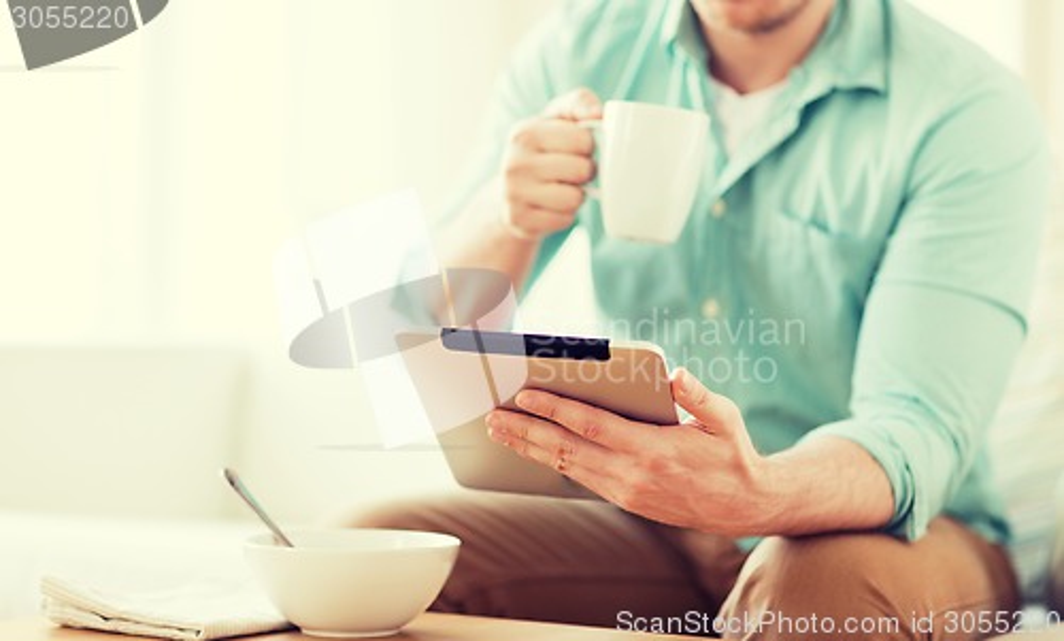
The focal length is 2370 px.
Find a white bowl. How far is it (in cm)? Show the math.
Location: (352, 578)
Opposite edges: (260, 580), (450, 573)
Span in the image = √((450 − 260)² + (580 − 573)²) = 190 px
Physical span ≈ 12.9 cm
Depth = focal length × physical span ÷ span in the image = 2370 × 12.9 ÷ 190 = 160.9 cm
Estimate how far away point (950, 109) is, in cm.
202.6
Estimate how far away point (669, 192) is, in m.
1.93
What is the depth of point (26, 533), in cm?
218.4
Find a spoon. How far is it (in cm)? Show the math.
Location: (254, 505)
Opposite edges: (222, 469), (290, 546)
Span in the image = √((290 − 222)² + (546 − 469)²) = 103 px
Physical span ≈ 7.1 cm
Depth = focal length × physical span ÷ span in the image = 2370 × 7.1 ÷ 103 = 163.4 cm
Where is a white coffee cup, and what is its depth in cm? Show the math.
Location: (647, 169)
Opposite edges: (641, 239), (654, 105)
Span in the image = √((654 − 641)² + (239 − 105)²) = 135 px
Physical span ≈ 10.9 cm
Depth = focal length × physical span ÷ span in the image = 2370 × 10.9 ÷ 135 = 191.4 cm
